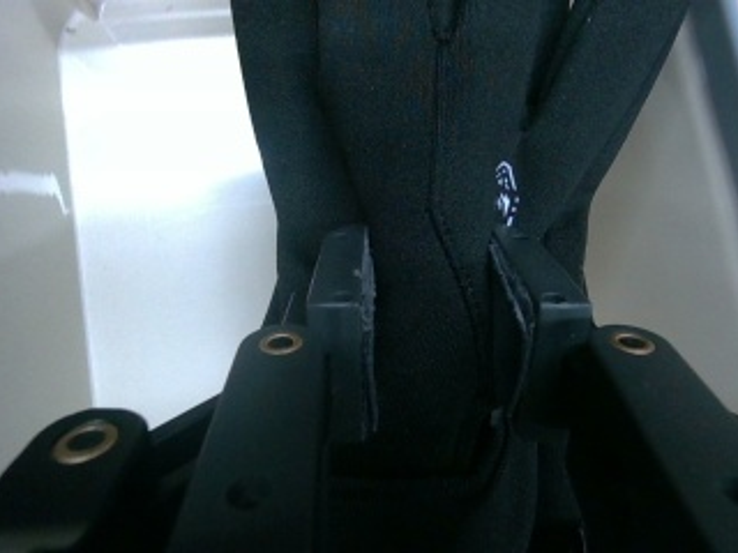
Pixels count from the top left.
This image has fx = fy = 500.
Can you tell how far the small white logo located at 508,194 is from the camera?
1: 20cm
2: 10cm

2

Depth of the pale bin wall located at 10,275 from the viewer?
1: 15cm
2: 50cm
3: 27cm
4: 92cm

1

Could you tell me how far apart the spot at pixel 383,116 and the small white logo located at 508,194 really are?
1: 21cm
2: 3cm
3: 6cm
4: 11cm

2

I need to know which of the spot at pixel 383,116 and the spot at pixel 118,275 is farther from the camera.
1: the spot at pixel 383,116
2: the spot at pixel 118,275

2

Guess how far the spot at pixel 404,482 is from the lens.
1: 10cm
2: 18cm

1

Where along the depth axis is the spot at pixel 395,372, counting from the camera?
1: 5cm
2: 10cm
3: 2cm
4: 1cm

2

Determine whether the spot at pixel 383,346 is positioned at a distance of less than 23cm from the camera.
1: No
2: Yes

2

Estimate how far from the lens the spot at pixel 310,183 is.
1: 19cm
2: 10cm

2

